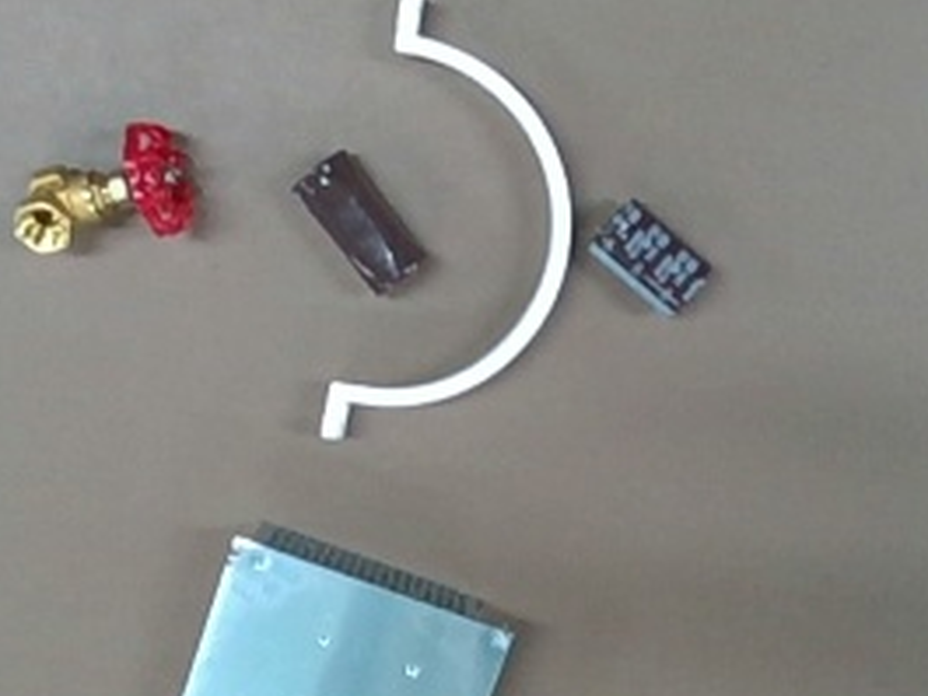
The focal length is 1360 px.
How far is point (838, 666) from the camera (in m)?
0.624
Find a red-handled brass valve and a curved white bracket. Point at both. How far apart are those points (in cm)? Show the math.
Red-handled brass valve: pixel (155, 180), depth ≈ 57.8 cm
Curved white bracket: pixel (411, 40), depth ≈ 58.3 cm
Offset across the image ≈ 12.5 cm
Depth offset = 58.3 - 57.8 = 0.5 cm
Straight-line distance = √(offset across the image² + depth offset²) = √(12.5² + 0.5²) = 12.5 cm
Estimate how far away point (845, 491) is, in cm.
61.3
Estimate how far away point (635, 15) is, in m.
0.593
